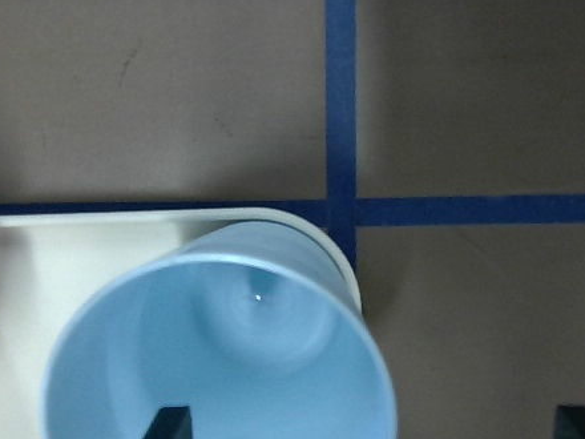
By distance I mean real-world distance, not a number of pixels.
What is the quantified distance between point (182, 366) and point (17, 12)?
12.6 centimetres

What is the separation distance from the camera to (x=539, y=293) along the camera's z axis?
0.211 m

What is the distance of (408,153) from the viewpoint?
204 mm

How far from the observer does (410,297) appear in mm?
214

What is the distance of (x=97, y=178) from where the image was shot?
0.213 metres

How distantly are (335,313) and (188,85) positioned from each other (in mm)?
91

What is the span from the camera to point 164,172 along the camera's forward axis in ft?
0.691

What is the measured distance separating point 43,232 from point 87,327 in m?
0.075

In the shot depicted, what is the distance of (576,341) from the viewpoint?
0.213m

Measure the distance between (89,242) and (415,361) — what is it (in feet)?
0.396

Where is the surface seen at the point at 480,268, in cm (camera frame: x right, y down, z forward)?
(6.5, 1.7, 21.0)

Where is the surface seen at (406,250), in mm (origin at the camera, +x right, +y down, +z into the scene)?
(39, 11, 211)

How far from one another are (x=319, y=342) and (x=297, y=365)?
0.011 m

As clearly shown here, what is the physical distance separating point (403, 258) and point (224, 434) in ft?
0.265

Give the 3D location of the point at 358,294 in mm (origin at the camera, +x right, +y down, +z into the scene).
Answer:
(22, 25, 203)

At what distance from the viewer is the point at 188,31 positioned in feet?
0.658

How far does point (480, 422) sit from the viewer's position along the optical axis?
0.222 metres

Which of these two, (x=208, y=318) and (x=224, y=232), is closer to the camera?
(x=224, y=232)

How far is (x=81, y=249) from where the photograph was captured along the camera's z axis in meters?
0.216
